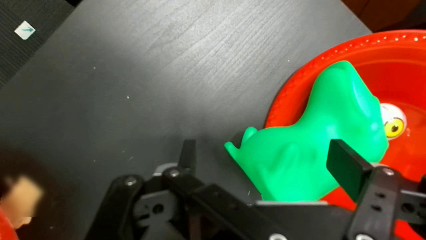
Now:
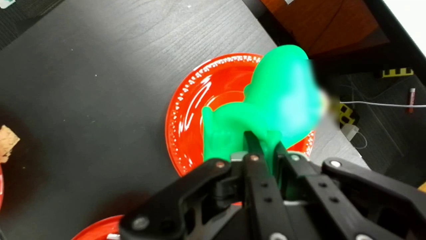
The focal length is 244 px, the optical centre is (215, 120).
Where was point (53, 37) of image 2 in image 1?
[70, 55]
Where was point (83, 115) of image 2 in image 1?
[117, 151]
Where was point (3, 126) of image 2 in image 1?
[21, 178]
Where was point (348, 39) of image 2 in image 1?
[392, 16]
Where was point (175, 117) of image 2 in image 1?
moved
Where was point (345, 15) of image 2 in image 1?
out of view
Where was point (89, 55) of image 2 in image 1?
[117, 72]
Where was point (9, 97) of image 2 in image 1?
[24, 139]
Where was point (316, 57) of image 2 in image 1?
hidden
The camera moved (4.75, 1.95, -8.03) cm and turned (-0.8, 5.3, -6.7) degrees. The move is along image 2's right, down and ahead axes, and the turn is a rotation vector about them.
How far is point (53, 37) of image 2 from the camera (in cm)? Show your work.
Same point in image 1: (70, 55)
Lens distortion: small
Corrected for the turn = (70, 55) rotated by (0.8, -5.3, 6.7) degrees = (47, 28)
Parallax in y = 28 - 37 = -9 px, too small to triangulate
Depth ≈ 28.1 cm
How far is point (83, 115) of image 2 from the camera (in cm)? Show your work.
Same point in image 1: (117, 151)
Lens distortion: small
Corrected for the turn = (117, 151) rotated by (0.8, -5.3, 6.7) degrees = (87, 135)
Parallax in y = 135 - 115 = 20 px
Pixels from centre = 135 - 120 = 15 px
Depth = (focal length × move down - pixels from centre × move ahead) / parallax = (244 × 1.95 - 15 × (-8.03)) / 20 = (475.8 - (-120.45)) / 20 = 596.25 / 20 = 29.8 cm
